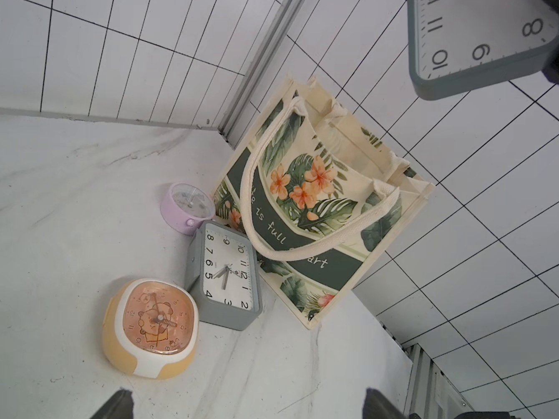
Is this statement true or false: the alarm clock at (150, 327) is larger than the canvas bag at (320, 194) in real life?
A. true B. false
B

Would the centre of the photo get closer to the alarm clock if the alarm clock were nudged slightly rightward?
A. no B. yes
B

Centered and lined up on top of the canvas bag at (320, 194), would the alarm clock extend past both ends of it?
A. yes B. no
B

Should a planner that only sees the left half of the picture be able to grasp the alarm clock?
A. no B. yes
B

